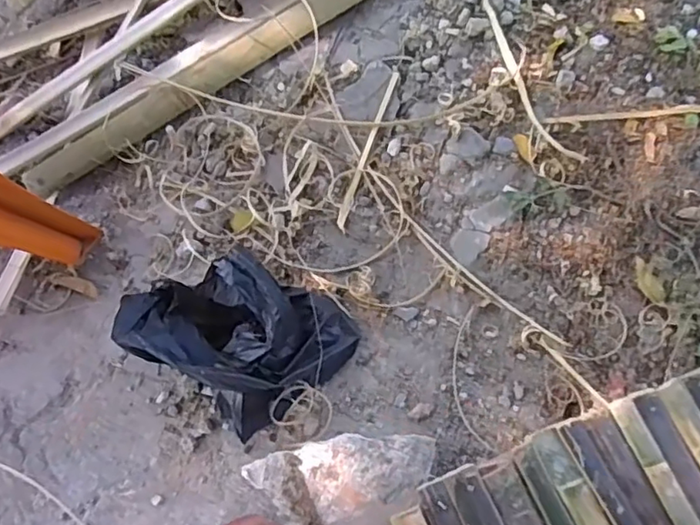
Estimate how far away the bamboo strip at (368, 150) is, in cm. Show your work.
Edge pixels: (395, 71), (338, 228)
Actual size: about 20.4 cm
Size in the image = sqrt((395 - 338)^2 + (228 - 71)^2) = 167 px
Focal length: about 600 px
Distance from the camera = focal length * actual size / size in the image = 600 * 20.4 / 167 = 73.3 cm
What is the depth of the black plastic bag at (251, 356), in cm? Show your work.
Edge pixels: (124, 294), (281, 418)
Actual size: about 21.3 cm
Size in the image = sqrt((281 - 124)^2 + (418 - 294)^2) = 200 px
Distance from the camera = focal length * actual size / size in the image = 600 * 21.3 / 200 = 63.9 cm
